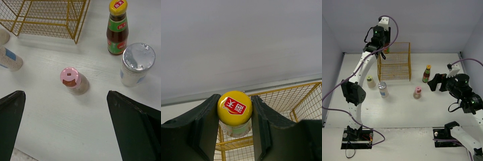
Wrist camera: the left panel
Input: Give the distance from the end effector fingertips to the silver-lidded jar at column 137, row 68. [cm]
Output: 17.9
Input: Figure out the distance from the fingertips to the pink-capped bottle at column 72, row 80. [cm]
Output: 19.2
